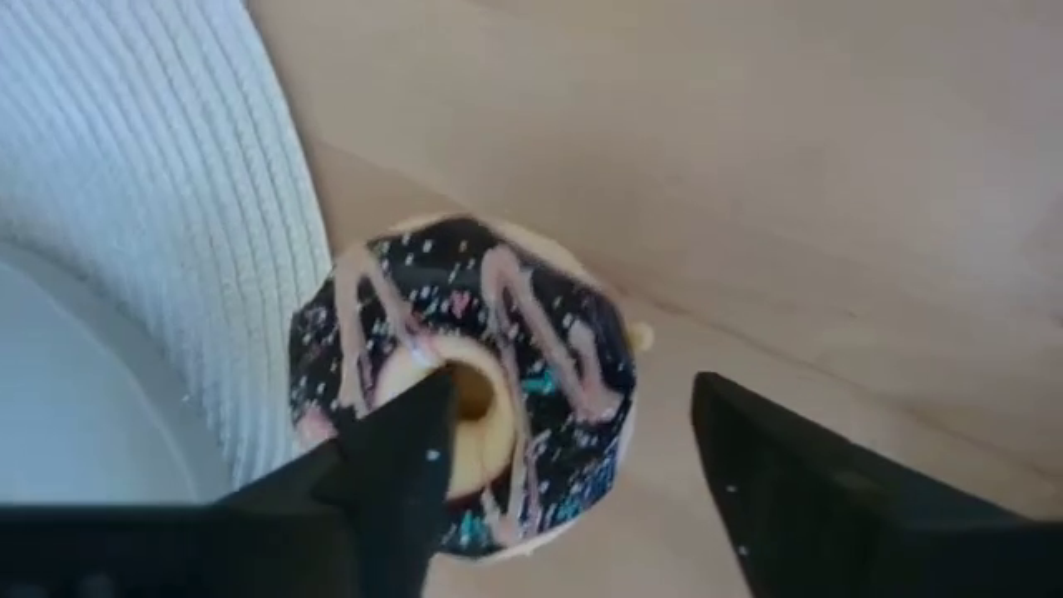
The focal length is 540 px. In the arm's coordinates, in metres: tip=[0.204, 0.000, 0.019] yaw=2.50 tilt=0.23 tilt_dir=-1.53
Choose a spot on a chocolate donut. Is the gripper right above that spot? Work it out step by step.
Chocolate donut: pixel (500, 356)
Going straight down, the gripper lands at: (584, 392)
Error right in the image ≈ -0.015 m
Error up in the image ≈ 0.010 m
Image right, in the arm's axes = (cos(yaw), sin(yaw)) = (cos(2.50), sin(2.50)) = (-0.801, 0.598)
Image up, in the arm's axes = (-sin(yaw), cos(yaw)) = (-0.598, -0.801)
Move = error right × image right + error up × image up = -0.015 × (-0.801, 0.598) + 0.010 × (-0.598, -0.801) = (0.006, -0.017) m
Target = tip + move = (0.204, 0.000) + (0.006, -0.017) = (0.210, -0.017) m
Distance to move = √(0.006² + (-0.017)²) = 0.018 m
Lined up (within 0.02 m)? 0.018 < 0.02, so yes
